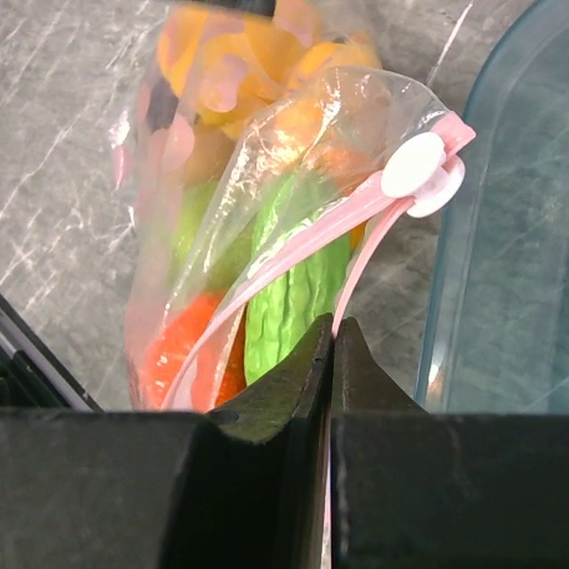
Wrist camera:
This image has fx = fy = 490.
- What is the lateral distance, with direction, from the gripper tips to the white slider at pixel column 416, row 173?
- right 2.1 centimetres
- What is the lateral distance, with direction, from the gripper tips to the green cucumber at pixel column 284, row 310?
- left 1.9 centimetres
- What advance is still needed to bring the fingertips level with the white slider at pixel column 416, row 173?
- roughly 1.6 centimetres
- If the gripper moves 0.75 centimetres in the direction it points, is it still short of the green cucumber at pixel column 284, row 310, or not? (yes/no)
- yes
